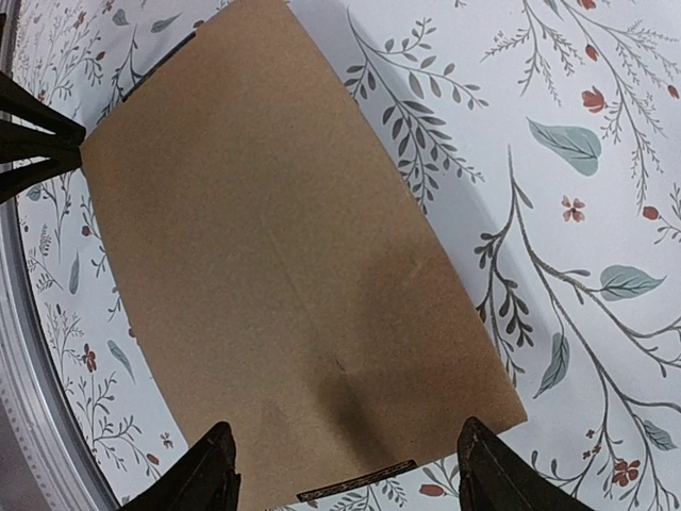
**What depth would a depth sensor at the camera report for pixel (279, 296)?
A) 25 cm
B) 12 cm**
B

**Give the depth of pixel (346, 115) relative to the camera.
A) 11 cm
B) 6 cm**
A

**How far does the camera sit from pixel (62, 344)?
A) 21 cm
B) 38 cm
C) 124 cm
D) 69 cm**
A

